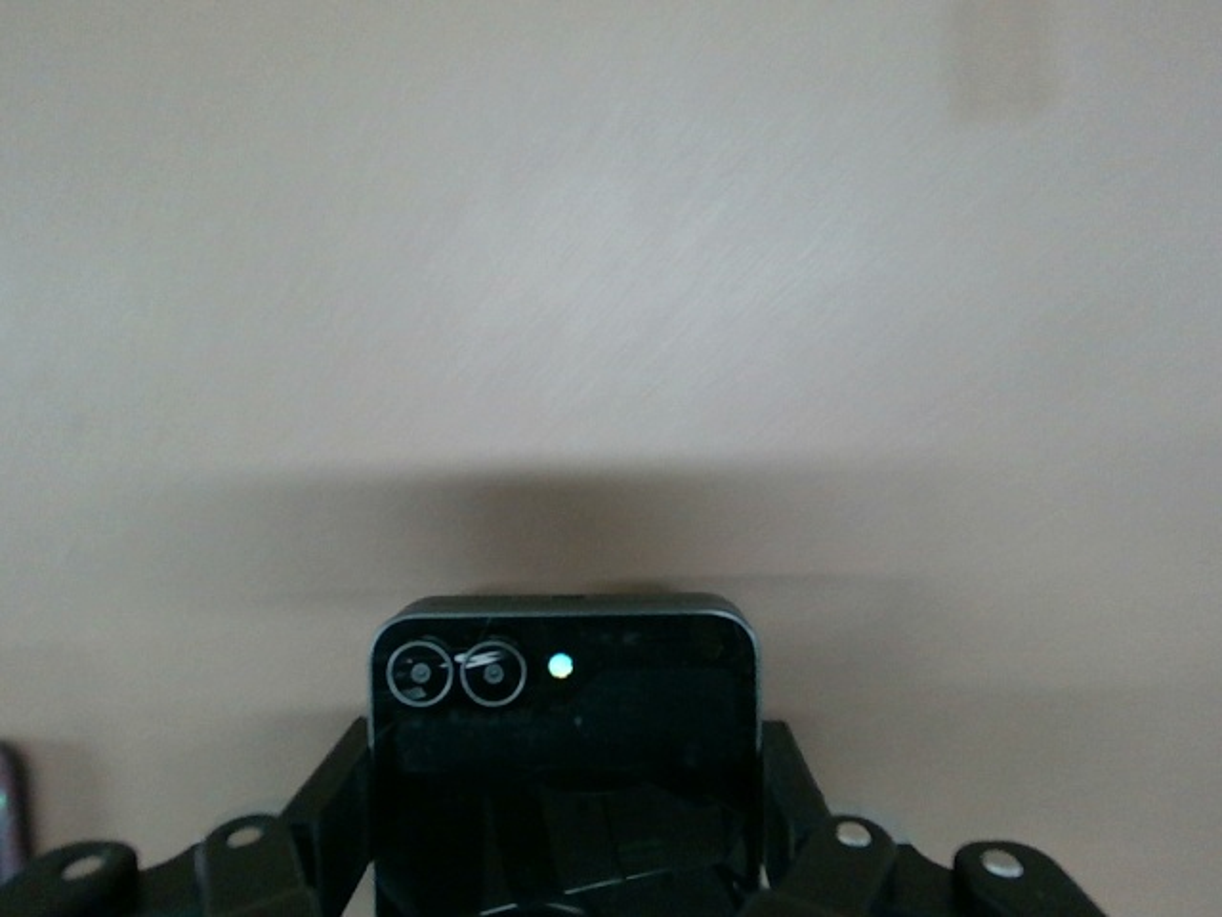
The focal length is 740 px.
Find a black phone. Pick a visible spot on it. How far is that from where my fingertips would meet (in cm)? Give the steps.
Where the fingertips would meet: at (570, 746), depth: about 16.4 cm
Black phone: at (566, 740), depth: about 13.5 cm
Ahead = object depth - fingertip depth = 13.5 - 16.4 = -2.9 cm
Right of the fingertips: about 0.1 cm
Down from the fingertips: about -1.2 cm
Straight-line distance = sqrt(ahead^2 + right^2 + down^2) = sqrt((-2.9)^2 + 0.1^2 + (-1.2)^2) = 3.1 cm
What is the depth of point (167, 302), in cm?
17.7
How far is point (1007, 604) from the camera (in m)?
0.18
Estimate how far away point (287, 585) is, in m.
0.18
